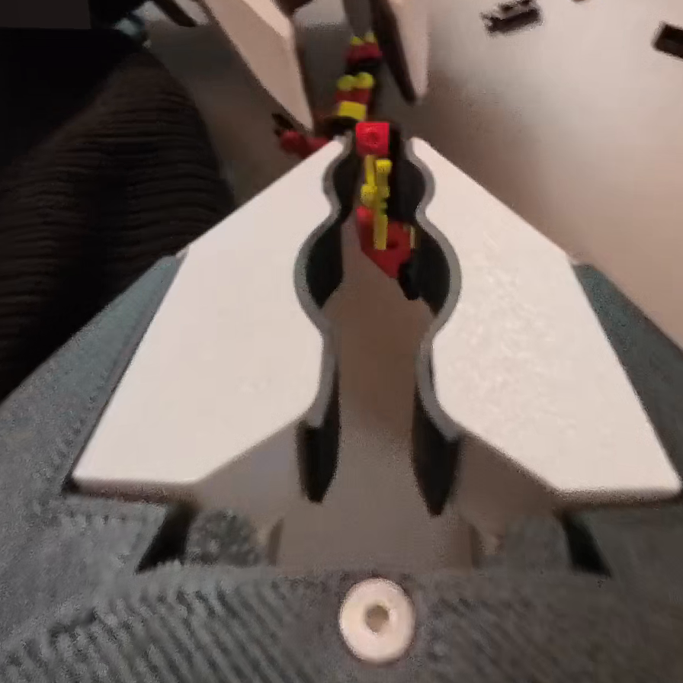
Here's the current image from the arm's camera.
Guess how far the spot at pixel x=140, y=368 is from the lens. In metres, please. 0.08 meters
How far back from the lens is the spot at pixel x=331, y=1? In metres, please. 0.28 meters
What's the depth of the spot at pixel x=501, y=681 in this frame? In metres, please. 0.05 meters
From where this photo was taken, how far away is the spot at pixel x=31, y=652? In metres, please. 0.06 meters
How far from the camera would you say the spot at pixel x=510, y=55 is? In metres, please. 0.21 meters
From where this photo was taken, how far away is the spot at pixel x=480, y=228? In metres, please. 0.10 meters
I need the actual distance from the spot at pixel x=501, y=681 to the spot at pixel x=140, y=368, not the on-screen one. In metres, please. 0.05 meters
